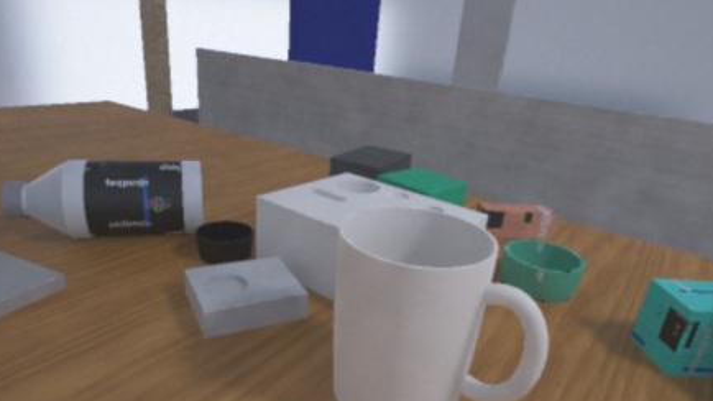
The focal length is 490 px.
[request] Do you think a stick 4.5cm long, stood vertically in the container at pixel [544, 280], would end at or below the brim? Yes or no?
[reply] no
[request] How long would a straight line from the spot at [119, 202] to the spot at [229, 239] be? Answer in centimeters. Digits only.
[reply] 9.1
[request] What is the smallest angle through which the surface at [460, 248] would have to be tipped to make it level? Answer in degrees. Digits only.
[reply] 89
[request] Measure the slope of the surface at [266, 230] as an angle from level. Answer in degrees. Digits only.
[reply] 90
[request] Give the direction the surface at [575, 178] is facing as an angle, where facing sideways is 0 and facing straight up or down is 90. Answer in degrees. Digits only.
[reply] 0
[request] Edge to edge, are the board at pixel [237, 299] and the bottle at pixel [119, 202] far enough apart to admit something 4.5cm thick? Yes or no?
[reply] yes
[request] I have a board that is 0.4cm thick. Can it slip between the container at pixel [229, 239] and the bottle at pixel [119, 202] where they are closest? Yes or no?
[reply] yes
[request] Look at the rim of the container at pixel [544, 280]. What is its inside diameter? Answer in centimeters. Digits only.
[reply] 5.7
